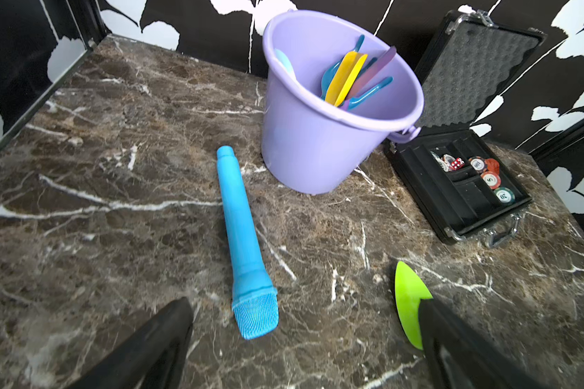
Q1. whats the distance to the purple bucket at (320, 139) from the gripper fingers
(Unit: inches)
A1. approx 7.5 in

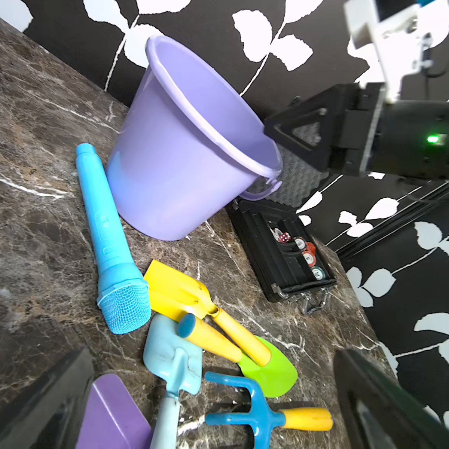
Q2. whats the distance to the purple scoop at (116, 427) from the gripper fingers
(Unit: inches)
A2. approx 6.5 in

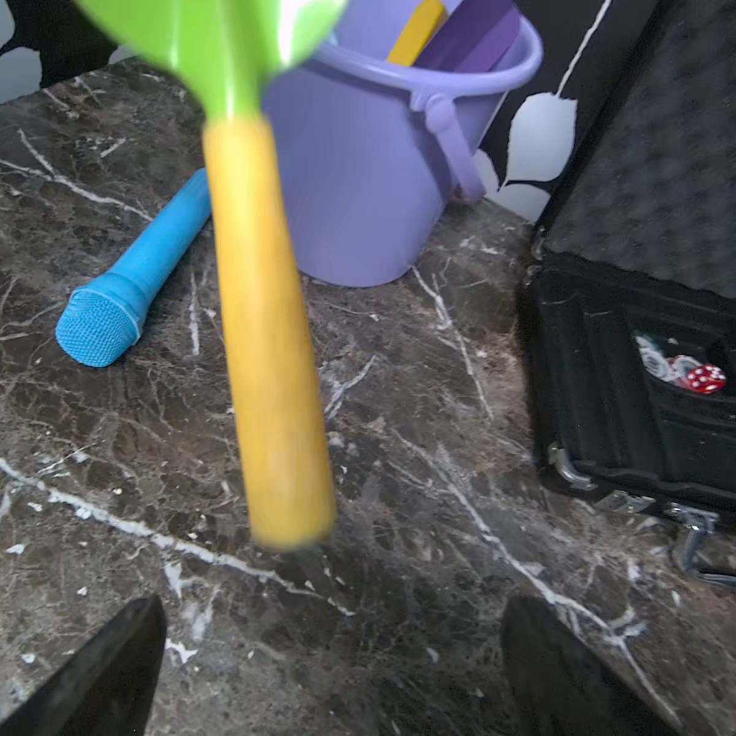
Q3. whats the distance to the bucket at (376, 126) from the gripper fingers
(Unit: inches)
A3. approx 9.7 in

